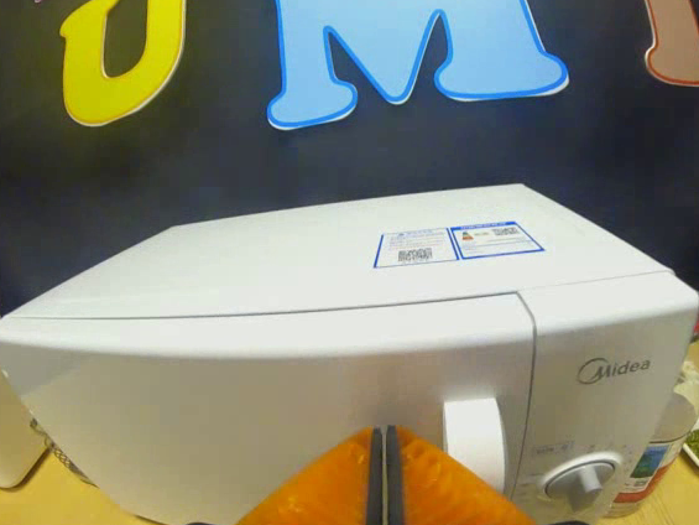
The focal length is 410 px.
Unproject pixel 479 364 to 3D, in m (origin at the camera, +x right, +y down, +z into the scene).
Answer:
(0.041, 0.037, 0.121)

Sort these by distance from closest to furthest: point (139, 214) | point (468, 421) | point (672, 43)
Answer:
point (468, 421) → point (672, 43) → point (139, 214)

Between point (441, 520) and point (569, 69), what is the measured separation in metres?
0.49

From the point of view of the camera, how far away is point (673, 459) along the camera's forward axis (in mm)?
169

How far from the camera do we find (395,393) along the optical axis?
0.426 feet

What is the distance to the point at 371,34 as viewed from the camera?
1.309 ft

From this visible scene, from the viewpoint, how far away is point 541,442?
0.445 ft

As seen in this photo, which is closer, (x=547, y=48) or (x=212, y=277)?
(x=212, y=277)

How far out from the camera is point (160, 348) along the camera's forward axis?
0.14 metres

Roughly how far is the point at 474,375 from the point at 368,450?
0.04 metres

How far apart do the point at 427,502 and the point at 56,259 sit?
2.536ft

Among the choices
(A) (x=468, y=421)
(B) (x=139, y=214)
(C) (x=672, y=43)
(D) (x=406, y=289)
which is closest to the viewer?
(A) (x=468, y=421)

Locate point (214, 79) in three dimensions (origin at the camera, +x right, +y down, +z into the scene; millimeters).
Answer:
(-181, -271, 459)

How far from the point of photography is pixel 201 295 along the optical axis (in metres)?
0.18

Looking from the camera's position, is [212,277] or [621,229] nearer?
[212,277]

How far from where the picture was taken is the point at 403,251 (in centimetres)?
19.5

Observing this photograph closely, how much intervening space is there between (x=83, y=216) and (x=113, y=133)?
16.7 cm

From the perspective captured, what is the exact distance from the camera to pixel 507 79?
0.39 meters

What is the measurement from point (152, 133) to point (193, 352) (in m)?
0.49

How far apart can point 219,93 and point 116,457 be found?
1.544 feet

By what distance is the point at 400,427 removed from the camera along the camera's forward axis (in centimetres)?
13.3

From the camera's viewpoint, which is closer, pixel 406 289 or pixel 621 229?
pixel 406 289

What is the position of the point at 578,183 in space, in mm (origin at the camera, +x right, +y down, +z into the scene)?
(266, -109, 414)
